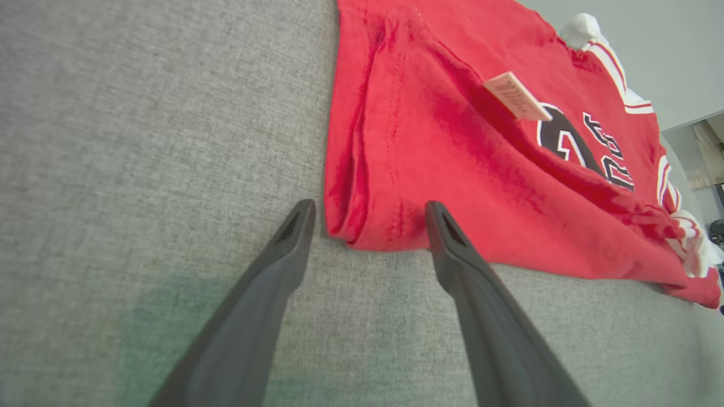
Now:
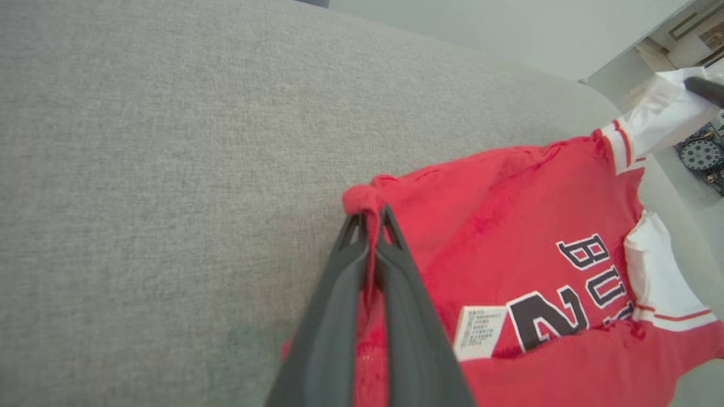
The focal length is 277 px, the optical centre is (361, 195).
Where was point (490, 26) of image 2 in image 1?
hidden
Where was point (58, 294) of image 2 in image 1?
[146, 31]
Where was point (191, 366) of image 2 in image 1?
[262, 167]
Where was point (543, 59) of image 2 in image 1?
hidden
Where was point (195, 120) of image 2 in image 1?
out of view
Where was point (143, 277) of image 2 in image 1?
[239, 60]
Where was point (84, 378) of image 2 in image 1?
[145, 123]
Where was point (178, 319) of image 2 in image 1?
[262, 115]
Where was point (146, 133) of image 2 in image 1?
out of view
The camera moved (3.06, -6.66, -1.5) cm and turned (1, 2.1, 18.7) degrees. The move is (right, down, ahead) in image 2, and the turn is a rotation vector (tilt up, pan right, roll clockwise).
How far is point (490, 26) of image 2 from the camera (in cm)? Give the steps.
Match in image 1: hidden, so can't triangulate
Depth ≈ 66.1 cm
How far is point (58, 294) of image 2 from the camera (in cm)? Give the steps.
Match in image 1: (146, 31)
Lens distortion: too large to triangulate
Depth ≈ 10.2 cm
